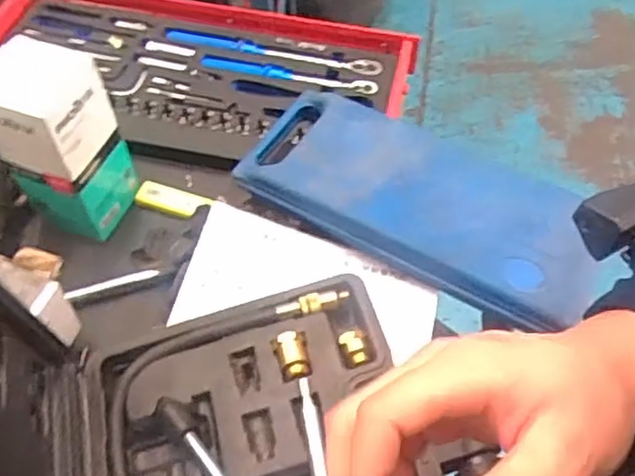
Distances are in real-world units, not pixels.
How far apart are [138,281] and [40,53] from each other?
203 millimetres

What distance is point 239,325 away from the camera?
48.3 centimetres

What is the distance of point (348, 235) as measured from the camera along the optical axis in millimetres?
555

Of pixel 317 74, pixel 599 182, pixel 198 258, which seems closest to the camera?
pixel 198 258

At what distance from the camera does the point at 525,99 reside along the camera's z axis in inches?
83.80

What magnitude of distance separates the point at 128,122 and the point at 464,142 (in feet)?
4.960

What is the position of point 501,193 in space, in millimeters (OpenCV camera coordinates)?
(160, -39, 557)

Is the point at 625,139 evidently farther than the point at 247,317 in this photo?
Yes

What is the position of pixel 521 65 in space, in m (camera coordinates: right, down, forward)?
(0.715, -0.605, 2.233)

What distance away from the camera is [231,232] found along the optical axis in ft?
1.811

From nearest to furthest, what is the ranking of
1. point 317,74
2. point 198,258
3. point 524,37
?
point 198,258 → point 317,74 → point 524,37

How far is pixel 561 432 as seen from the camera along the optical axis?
24.3 centimetres

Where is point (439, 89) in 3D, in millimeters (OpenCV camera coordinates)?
(409, -499, 2140)

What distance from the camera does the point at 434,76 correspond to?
217.7 centimetres

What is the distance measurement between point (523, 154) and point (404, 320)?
1.553m

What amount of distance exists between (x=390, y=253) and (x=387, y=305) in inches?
1.88

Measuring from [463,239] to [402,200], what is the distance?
0.199 feet

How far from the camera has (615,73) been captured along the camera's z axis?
2175 mm

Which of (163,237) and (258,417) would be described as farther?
(163,237)

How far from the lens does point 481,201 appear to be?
21.74 inches

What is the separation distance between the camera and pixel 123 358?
49.3cm

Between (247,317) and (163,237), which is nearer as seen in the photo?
(247,317)

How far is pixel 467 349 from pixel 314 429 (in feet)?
0.654
